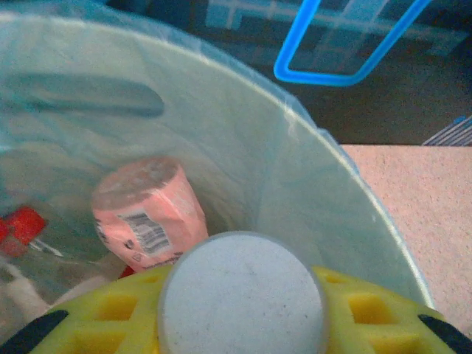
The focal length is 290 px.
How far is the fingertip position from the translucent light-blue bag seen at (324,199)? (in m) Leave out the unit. 0.055
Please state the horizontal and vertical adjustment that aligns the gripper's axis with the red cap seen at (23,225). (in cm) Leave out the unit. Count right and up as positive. [-15.4, -5.0]
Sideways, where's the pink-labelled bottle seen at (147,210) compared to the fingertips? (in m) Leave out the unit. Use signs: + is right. -0.052
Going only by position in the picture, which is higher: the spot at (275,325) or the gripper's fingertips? the gripper's fingertips
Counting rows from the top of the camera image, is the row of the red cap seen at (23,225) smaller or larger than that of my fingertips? smaller
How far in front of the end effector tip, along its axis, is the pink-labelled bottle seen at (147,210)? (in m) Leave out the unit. 0.066
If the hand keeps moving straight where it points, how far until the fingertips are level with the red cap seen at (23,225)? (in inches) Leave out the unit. 3.7
